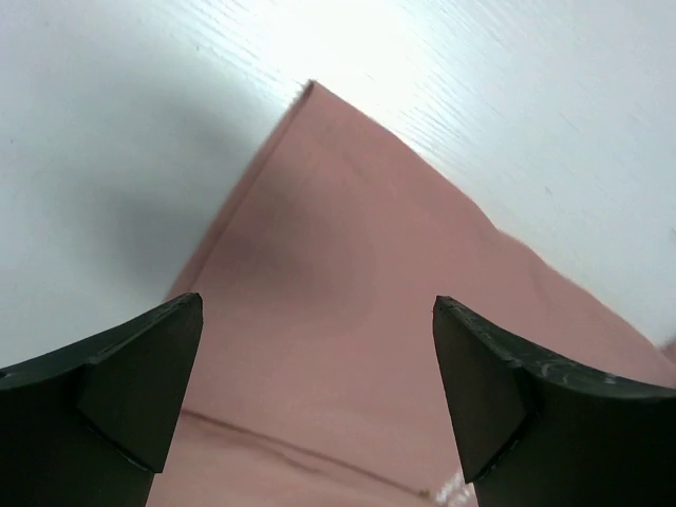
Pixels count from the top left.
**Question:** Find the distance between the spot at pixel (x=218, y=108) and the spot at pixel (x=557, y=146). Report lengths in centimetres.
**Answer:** That's roughly 21.5 centimeters.

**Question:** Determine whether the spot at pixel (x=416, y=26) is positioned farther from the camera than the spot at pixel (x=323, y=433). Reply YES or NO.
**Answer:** NO.

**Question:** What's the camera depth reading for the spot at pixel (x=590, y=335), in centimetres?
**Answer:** It's about 33.8 centimeters away.

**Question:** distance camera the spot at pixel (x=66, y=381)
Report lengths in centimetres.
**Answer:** Around 7.5 centimeters.

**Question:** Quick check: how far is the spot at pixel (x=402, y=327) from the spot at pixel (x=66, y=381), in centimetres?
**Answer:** That's roughly 24.9 centimeters.

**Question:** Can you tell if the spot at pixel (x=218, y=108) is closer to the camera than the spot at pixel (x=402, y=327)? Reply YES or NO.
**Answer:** YES.

